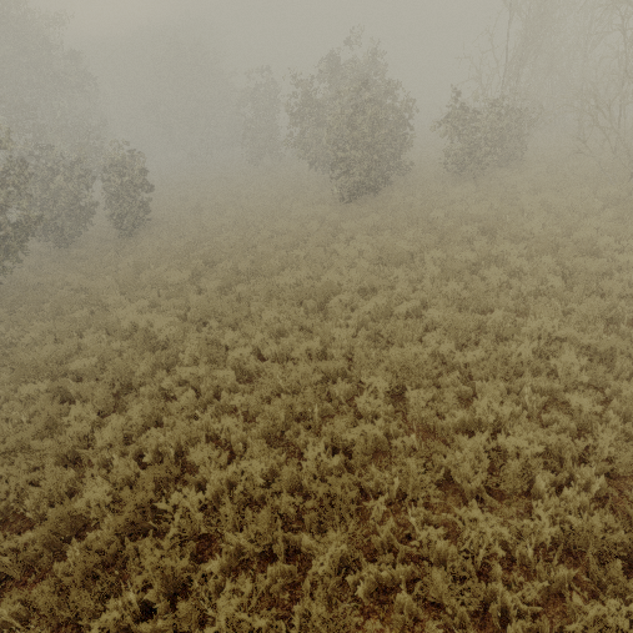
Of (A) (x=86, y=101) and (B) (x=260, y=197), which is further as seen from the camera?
(A) (x=86, y=101)

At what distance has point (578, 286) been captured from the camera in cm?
811

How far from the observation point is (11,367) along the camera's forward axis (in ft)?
33.9

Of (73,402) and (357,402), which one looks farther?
(73,402)

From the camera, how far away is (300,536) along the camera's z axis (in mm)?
4886

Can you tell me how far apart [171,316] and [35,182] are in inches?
522

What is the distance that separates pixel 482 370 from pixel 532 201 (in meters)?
10.1

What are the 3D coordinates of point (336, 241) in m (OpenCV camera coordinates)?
(0.75, -2.72, 14.32)

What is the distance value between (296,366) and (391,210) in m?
10.2

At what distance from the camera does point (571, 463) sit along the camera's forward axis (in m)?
4.84

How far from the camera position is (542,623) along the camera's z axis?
359cm

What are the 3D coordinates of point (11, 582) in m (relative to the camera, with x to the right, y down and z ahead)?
(-3.89, 3.40, 5.35)

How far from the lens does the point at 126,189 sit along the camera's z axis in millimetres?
18736

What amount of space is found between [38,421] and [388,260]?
926 centimetres

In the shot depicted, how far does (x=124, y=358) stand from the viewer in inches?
367

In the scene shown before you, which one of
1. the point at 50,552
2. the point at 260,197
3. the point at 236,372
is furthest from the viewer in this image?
the point at 260,197

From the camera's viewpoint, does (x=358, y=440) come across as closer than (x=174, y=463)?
Yes

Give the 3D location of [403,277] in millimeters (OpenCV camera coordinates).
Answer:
(2356, -1048, 10575)

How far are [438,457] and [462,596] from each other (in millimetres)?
1530

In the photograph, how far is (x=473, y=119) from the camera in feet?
57.0

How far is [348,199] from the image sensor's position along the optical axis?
57.3ft

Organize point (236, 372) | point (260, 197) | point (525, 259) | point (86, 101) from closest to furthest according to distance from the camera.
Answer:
point (236, 372)
point (525, 259)
point (260, 197)
point (86, 101)

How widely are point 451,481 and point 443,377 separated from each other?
6.70ft
